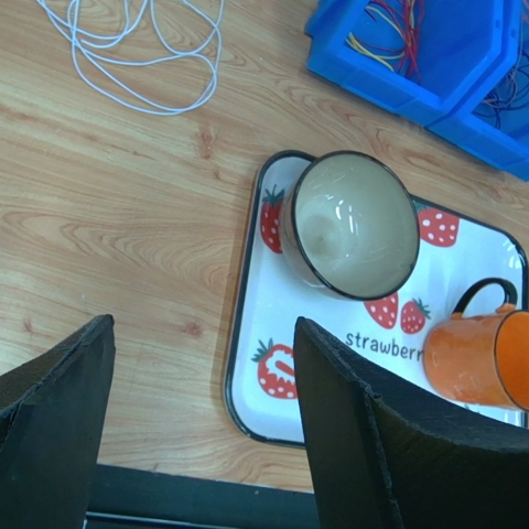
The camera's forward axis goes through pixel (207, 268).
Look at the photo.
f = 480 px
Roughly where is the orange mug relative to the camera, in centimetres? Use x right, y down, z forward for the axes and give x, y, z.
(24.5, 8.3, 40.2)
